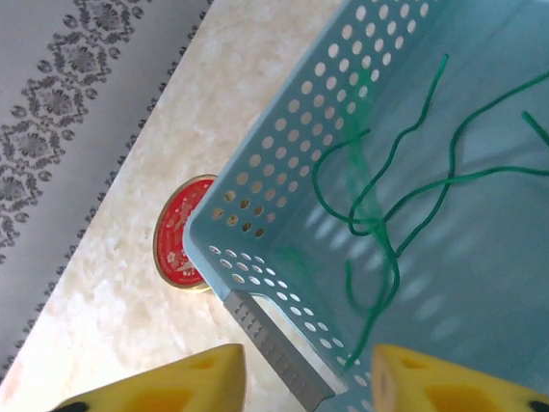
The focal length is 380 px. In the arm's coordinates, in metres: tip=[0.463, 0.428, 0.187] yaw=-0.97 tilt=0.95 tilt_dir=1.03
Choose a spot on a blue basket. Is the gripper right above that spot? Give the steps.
Blue basket: pixel (506, 295)
Spot straight below the gripper: (445, 368)
Offset right in the image ≈ 0.040 m
Offset up in the image ≈ 0.038 m
Image right, in the arm's axes = (cos(yaw), sin(yaw)) = (cos(-0.97), sin(-0.97)) = (0.565, -0.825)
Image up, in the arm's axes = (-sin(yaw), cos(yaw)) = (0.825, 0.565)
Move = offset right · image right + offset up · image up = 0.040 · (0.565, -0.825) + 0.038 · (0.825, 0.565) = (0.054, -0.012) m
Target = tip + move = (0.463, 0.428) + (0.054, -0.012) = (0.517, 0.416) m
Length of the move = √(0.054² + (-0.012)²) = 0.055 m
Lined up (within 0.02 m)? 0.055 ≥ 0.02, so no
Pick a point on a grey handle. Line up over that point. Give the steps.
Grey handle: pixel (302, 380)
Spot straight below the gripper: (445, 368)
Offset right in the image ≈ -0.051 m
Offset up in the image ≈ -0.005 m
Image right, in the arm's axes = (cos(yaw), sin(yaw)) = (cos(-0.97), sin(-0.97)) = (0.565, -0.825)
Image up, in the arm's axes = (-sin(yaw), cos(yaw)) = (0.825, 0.565)
Move = offset right · image right + offset up · image up = -0.051 · (0.565, -0.825) + (-0.005) · (0.825, 0.565) = (-0.033, 0.039) m
Target = tip + move = (0.463, 0.428) + (-0.033, 0.039) = (0.430, 0.467) m
Length of the move = √((-0.033)² + 0.039²) = 0.051 m
Lined up before the move (within 0.02 m)? 0.051 ≥ 0.02, so no
